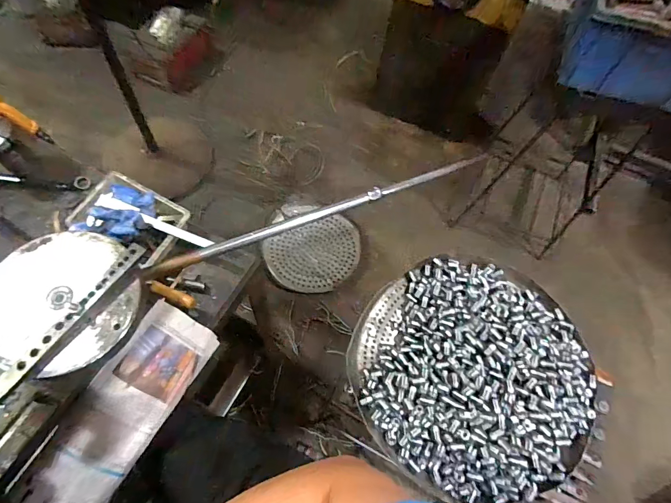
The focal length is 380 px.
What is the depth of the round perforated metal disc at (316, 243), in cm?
149.7
